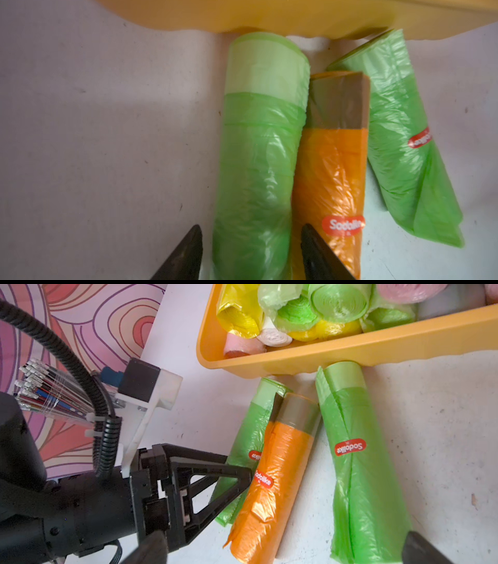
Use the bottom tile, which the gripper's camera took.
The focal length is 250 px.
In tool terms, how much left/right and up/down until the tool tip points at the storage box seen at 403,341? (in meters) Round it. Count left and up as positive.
(-0.08, +0.05)
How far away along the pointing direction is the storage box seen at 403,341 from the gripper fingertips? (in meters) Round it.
0.11
